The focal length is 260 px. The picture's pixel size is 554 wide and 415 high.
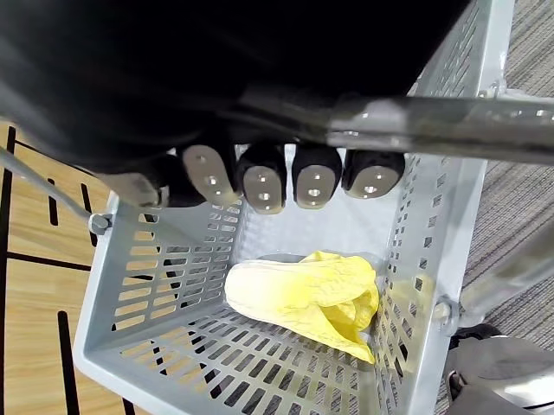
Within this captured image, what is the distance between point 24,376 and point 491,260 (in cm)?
71.7

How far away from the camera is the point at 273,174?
7.8cm

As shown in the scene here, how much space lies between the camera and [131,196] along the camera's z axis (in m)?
0.087

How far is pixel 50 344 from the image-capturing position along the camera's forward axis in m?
0.397

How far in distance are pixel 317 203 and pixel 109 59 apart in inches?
2.75

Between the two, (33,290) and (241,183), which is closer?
(241,183)

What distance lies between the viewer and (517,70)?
489mm

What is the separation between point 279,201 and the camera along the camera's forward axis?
0.092m

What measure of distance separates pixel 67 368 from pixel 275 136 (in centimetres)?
50.9

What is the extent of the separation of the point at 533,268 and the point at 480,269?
17.94 inches

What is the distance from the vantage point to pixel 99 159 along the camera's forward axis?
0.061 m

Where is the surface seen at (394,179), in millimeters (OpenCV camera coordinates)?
(38, -12, 80)

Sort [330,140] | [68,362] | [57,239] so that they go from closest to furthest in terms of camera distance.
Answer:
[330,140], [68,362], [57,239]

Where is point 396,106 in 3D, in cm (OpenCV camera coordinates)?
(2.6, -2.3, 5.4)

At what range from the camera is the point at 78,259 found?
557 mm

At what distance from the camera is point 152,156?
68 millimetres

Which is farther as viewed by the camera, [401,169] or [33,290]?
[33,290]
